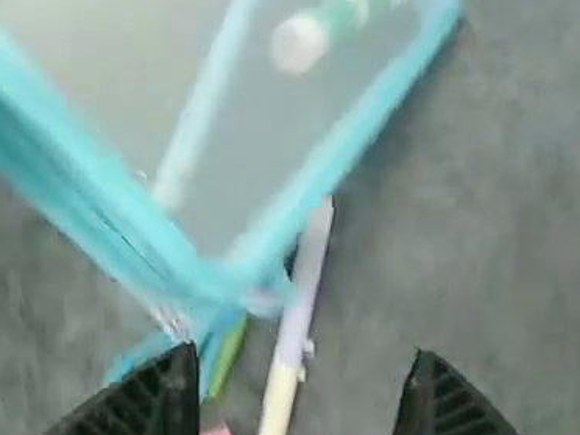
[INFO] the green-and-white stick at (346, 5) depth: 316 millimetres.
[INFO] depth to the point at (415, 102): 330 millimetres.
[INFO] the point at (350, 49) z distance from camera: 313 millimetres.
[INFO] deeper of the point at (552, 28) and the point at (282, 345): The point at (552, 28).
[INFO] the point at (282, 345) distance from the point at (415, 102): 128 millimetres.
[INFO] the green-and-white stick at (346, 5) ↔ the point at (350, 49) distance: 20 millimetres.
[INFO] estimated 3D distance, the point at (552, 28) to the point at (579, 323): 140 millimetres.
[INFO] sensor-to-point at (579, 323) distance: 334 millimetres.
